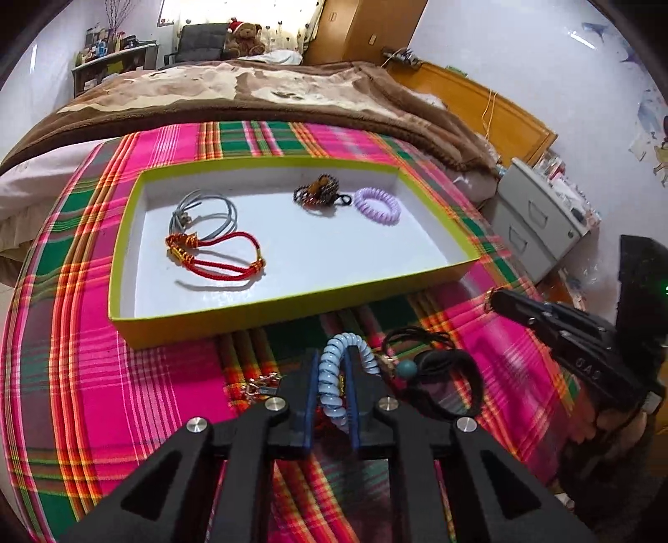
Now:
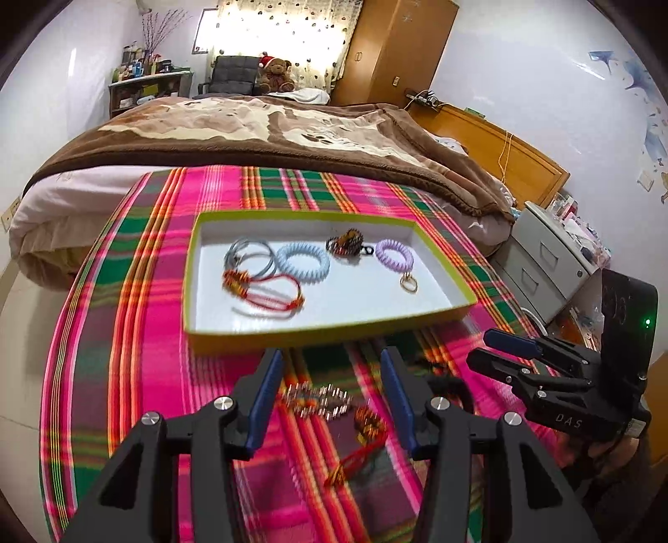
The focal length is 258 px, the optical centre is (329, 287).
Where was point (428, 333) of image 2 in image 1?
[424, 297]
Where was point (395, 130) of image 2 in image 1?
[371, 87]
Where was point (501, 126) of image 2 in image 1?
[484, 85]
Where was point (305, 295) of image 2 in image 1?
[265, 256]
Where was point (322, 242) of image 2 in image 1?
[290, 194]
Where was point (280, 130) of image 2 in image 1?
[248, 90]
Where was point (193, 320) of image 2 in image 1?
[124, 302]
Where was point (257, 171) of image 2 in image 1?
[217, 125]
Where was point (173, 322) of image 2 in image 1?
hidden
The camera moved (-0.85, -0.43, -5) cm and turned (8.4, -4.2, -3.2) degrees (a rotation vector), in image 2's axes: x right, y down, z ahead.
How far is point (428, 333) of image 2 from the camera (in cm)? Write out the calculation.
Match in image 1: (424, 297)
Lens distortion: too large to triangulate
Estimated depth: about 24.4 cm
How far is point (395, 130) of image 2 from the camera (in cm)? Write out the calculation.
Match in image 1: (371, 87)
Lens distortion: too large to triangulate
Estimated depth: about 134.8 cm
